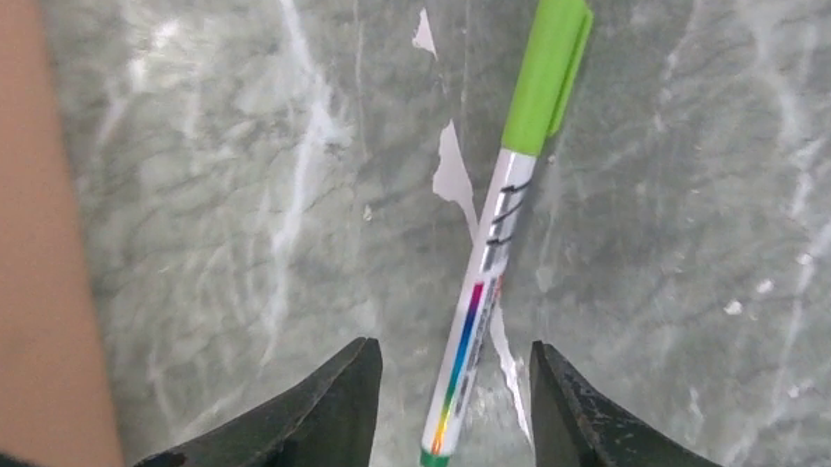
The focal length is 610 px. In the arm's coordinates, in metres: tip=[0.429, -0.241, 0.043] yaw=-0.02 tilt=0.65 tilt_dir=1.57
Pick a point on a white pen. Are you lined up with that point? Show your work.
White pen: pixel (478, 306)
Where the gripper would land if lowered straight down: (461, 321)
Gap right in the picture ≈ 0.005 m
Gap up in the picture ≈ 0.004 m
Picture right, in the arm's axes = (cos(yaw), sin(yaw)) = (cos(-0.02), sin(-0.02)) = (1.000, -0.020)
Picture up, in the arm's axes = (-sin(yaw), cos(yaw)) = (0.020, 1.000)
Move = gap right × picture right + gap up × picture up = 0.005 × (1.000, -0.020) + 0.004 × (0.020, 1.000) = (0.005, 0.004) m
Goal = tip + move = (0.429, -0.241) + (0.005, 0.004) = (0.434, -0.237) m
Distance to move = √(0.005² + 0.004²) = 0.006 m
Lined up (within 0.02 m)? 0.006 < 0.02, so yes
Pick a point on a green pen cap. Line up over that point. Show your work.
Green pen cap: pixel (548, 65)
Where the gripper would land if lowered straight down: (461, 321)
Gap right in the picture ≈ 0.022 m
Gap up in the picture ≈ 0.068 m
Picture right, in the arm's axes = (cos(yaw), sin(yaw)) = (cos(-0.02), sin(-0.02)) = (1.000, -0.020)
Picture up, in the arm's axes = (-sin(yaw), cos(yaw)) = (0.020, 1.000)
Move = gap right × picture right + gap up × picture up = 0.022 × (1.000, -0.020) + 0.068 × (0.020, 1.000) = (0.023, 0.068) m
Goal = tip + move = (0.429, -0.241) + (0.023, 0.068) = (0.452, -0.173) m
Distance to move = √(0.023² + 0.068²) = 0.072 m
Lined up already (within 0.02 m)? 0.072 ≥ 0.02, so no
